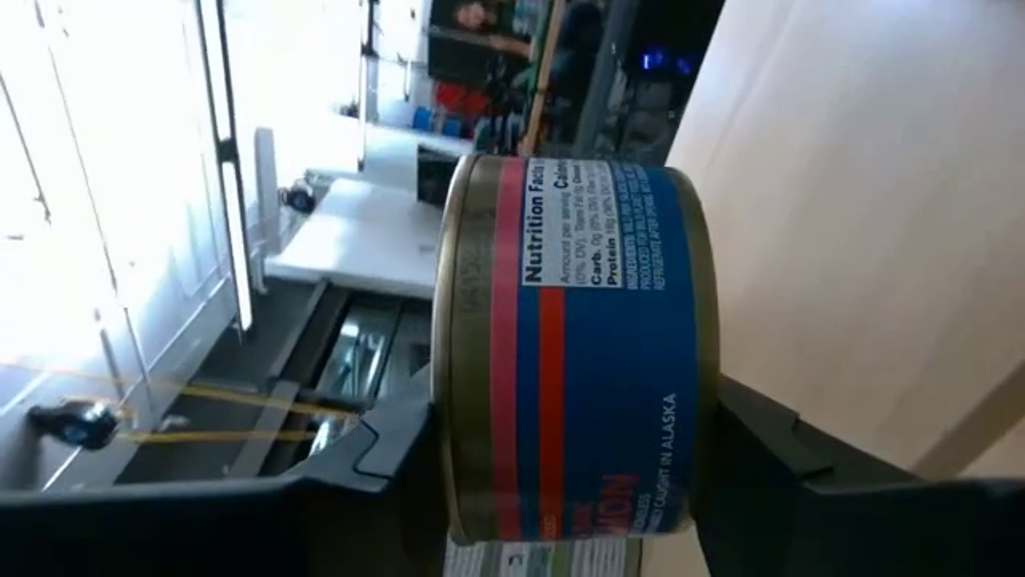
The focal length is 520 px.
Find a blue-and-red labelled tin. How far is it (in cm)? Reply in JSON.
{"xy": [574, 351], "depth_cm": 7.8}
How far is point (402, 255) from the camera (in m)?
3.794
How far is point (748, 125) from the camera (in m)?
0.196
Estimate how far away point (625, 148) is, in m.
3.128
